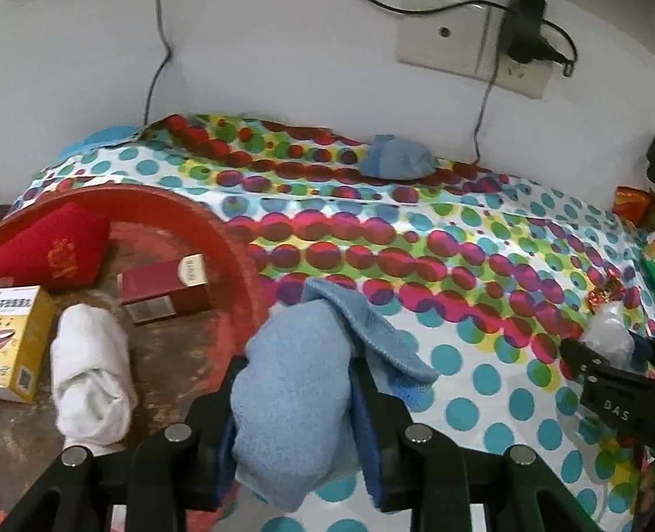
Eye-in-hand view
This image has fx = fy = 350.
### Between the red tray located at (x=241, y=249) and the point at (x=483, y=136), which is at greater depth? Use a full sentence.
Between the point at (x=483, y=136) and the red tray located at (x=241, y=249), the one that lies farther from the camera is the point at (x=483, y=136).

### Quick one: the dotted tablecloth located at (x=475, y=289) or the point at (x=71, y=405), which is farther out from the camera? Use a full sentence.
Between the point at (x=71, y=405) and the dotted tablecloth located at (x=475, y=289), the one lying at greater depth is the dotted tablecloth located at (x=475, y=289).

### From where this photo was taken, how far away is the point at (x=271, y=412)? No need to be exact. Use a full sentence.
The point at (x=271, y=412) is at a depth of 80 mm.

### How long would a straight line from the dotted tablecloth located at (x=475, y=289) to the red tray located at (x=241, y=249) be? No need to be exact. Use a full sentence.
A straight line from the dotted tablecloth located at (x=475, y=289) to the red tray located at (x=241, y=249) would be 188 mm long.

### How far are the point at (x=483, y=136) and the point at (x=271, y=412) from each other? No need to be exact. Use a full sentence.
The real-world distance between the point at (x=483, y=136) and the point at (x=271, y=412) is approximately 394 mm.

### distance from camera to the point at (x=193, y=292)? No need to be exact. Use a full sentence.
From the viewpoint of this photo, the point at (x=193, y=292) is 220 mm away.

